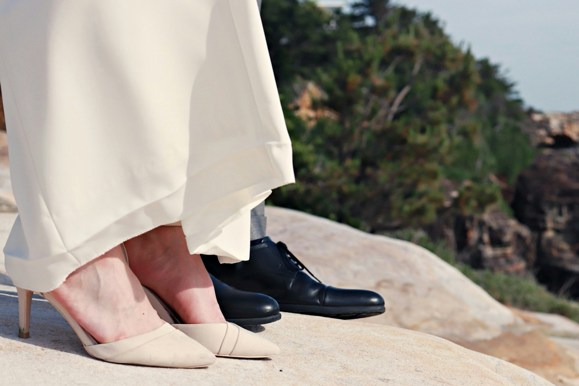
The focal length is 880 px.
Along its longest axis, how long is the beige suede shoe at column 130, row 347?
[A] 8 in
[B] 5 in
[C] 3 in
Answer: A
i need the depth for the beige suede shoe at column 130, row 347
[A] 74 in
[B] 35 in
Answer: B
